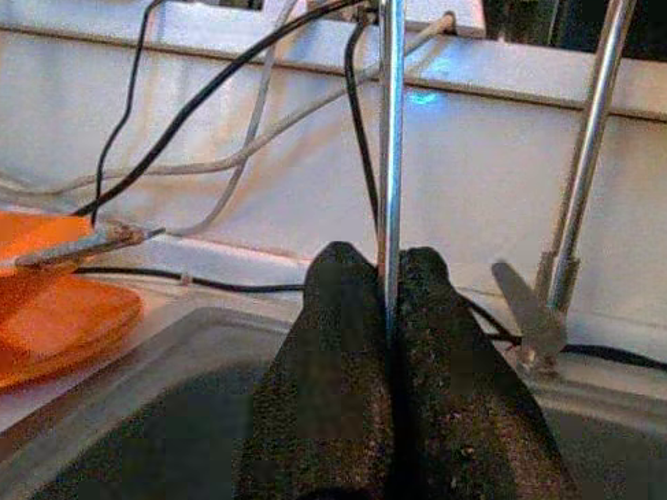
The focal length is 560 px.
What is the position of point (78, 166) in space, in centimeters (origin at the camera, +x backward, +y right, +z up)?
(-48.2, -22.3, 7.3)

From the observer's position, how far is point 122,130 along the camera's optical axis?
467 mm

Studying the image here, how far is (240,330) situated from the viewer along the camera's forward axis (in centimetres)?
39.8

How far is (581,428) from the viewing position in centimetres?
36.4

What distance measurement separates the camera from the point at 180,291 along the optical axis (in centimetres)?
46.2

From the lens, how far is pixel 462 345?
6.9 centimetres

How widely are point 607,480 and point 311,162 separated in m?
0.308

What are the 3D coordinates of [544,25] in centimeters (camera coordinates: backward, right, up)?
(-51.8, 20.1, 21.5)

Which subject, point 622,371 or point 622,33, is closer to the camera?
point 622,33

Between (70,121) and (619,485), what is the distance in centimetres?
50.8

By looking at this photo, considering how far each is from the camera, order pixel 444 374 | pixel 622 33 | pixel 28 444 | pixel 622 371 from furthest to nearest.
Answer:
pixel 622 371 > pixel 622 33 > pixel 28 444 > pixel 444 374

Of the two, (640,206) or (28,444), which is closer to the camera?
(28,444)

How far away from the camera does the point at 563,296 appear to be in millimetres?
389

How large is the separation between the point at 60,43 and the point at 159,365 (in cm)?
31.4

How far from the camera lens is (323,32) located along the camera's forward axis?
0.424m

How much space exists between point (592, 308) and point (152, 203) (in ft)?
1.243

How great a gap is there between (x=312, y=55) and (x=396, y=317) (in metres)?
0.387

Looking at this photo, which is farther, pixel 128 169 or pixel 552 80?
pixel 128 169

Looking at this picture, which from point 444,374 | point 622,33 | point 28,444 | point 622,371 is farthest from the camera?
point 622,371

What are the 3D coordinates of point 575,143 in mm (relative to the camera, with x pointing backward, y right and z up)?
(-376, 167, 74)

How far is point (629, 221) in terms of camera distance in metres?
0.429

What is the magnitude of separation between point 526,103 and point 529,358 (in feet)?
0.626

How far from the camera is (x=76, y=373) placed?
307 millimetres
